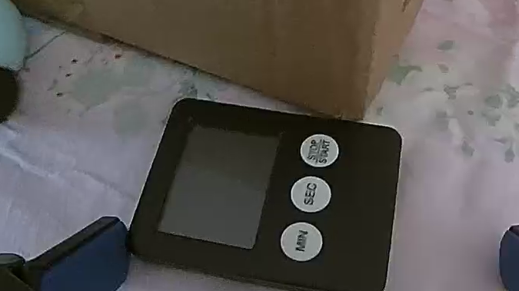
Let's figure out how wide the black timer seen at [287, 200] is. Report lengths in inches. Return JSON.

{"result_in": 2.7}

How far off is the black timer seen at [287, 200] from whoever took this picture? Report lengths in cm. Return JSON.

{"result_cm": 15.1}

